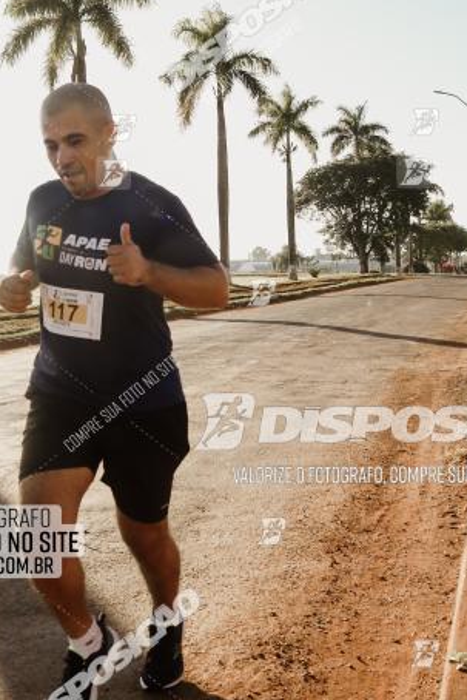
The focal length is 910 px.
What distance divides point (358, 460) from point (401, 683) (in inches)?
149

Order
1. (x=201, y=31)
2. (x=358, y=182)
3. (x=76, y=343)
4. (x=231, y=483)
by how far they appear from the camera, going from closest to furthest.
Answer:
1. (x=76, y=343)
2. (x=231, y=483)
3. (x=201, y=31)
4. (x=358, y=182)

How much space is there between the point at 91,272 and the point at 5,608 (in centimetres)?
185

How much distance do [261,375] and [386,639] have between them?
7692 mm

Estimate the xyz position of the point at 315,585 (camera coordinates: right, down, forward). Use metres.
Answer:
(0.38, 1.08, 4.48)

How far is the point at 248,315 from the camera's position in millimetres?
23790

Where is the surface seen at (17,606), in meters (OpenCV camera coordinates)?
(-0.95, 1.11, 4.16)

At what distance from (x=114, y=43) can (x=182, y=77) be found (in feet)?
24.5

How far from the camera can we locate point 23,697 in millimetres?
3296

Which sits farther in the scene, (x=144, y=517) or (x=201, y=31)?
(x=201, y=31)

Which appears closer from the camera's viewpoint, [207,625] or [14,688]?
[14,688]

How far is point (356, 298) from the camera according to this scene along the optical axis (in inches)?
1224

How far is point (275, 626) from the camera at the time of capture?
156 inches

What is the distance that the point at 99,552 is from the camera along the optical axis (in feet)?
16.1

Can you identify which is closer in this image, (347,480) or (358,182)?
(347,480)

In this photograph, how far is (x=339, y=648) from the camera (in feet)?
12.3

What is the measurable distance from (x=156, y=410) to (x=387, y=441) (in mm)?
5012

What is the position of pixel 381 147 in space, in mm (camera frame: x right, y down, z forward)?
(11561, -15798, 70294)

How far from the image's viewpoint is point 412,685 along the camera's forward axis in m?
3.41

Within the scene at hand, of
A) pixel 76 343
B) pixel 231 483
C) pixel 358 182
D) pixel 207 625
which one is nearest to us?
pixel 76 343

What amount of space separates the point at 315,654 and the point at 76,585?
109cm

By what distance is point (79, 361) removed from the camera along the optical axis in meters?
3.08

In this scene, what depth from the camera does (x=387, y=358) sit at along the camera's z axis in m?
13.4
